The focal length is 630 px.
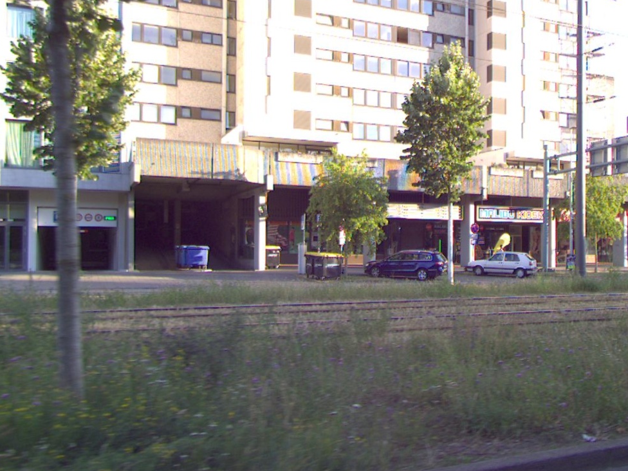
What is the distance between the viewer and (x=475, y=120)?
1818 centimetres

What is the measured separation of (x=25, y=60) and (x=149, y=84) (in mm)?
34330

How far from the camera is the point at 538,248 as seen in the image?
46129mm

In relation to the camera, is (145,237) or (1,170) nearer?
(1,170)

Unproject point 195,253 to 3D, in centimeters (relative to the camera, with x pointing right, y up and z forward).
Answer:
(-665, -100, 3687)

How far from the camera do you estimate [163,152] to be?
108ft

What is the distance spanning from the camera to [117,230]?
36.8 m

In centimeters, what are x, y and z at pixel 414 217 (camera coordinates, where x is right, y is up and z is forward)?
(766, 136, 4771)

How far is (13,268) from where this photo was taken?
32.7 metres

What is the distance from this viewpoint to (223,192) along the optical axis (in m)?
45.4

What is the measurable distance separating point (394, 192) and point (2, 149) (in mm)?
25658

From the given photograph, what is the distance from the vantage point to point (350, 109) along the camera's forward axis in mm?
52306

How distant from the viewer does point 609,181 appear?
3808cm

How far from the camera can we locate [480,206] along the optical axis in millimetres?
43319

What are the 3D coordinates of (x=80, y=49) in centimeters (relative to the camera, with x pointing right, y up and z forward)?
(-157, 121, 446)

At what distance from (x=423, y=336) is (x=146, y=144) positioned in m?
28.0

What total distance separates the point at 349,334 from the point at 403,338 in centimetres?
66

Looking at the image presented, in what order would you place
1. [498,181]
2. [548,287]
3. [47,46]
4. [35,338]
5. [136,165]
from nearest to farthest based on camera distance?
[47,46]
[35,338]
[548,287]
[136,165]
[498,181]

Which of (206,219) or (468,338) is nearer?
(468,338)

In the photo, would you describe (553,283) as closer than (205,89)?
Yes

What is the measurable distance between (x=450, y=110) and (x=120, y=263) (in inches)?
970

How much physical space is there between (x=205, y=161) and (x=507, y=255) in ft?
57.6

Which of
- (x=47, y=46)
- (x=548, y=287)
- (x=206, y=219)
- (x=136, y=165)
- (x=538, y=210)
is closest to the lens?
(x=47, y=46)
